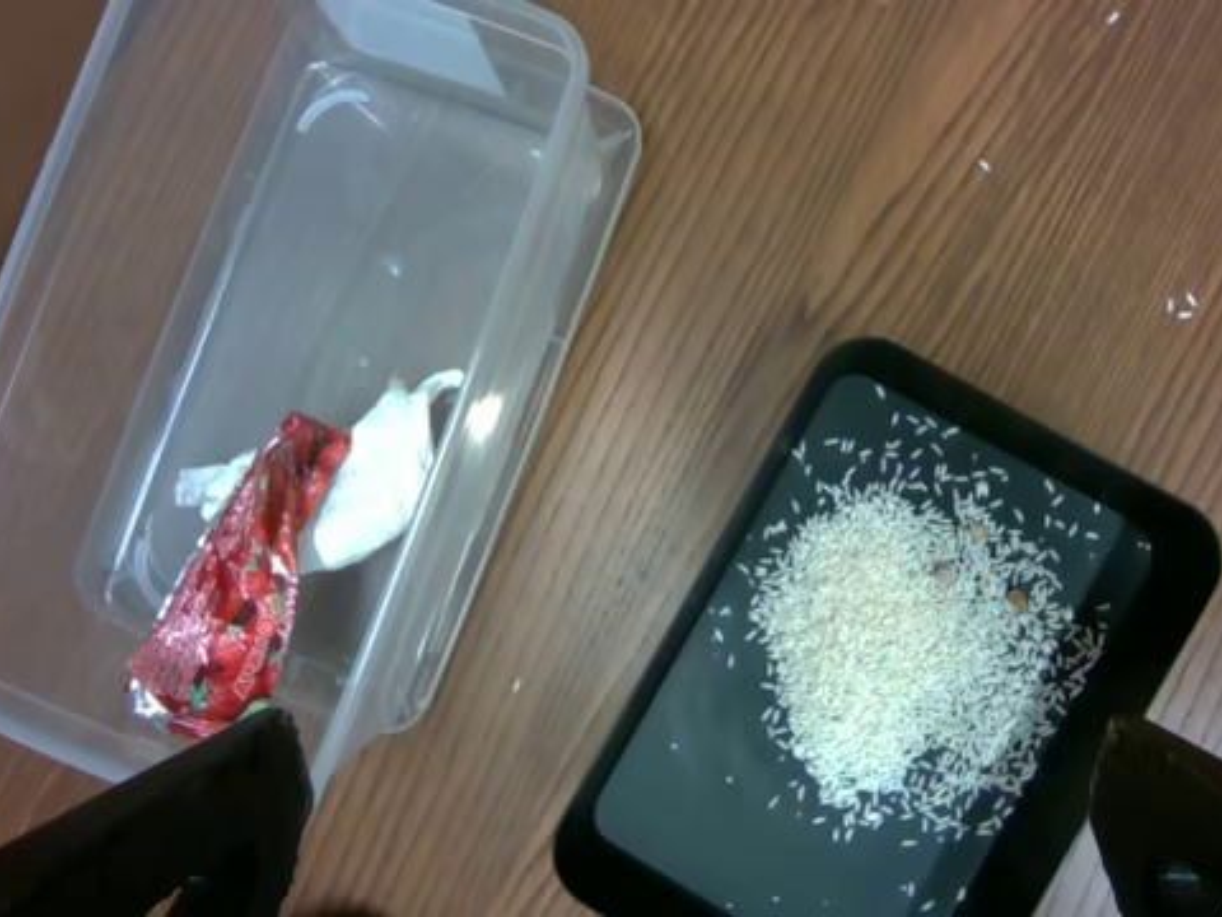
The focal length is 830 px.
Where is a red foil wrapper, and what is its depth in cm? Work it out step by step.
Pixel: (248, 592)
Opposite edges: (170, 730), (345, 434)
Span in the image = sqrt((345 - 170)**2 + (730 - 434)**2) = 344 px
Actual span ~ 13.2 cm
Depth = focal length * actual span / span in the image = 830 * 13.2 / 344 = 31.8 cm
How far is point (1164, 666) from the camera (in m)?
0.337
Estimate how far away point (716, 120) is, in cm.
39.5
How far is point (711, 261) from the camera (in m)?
0.393
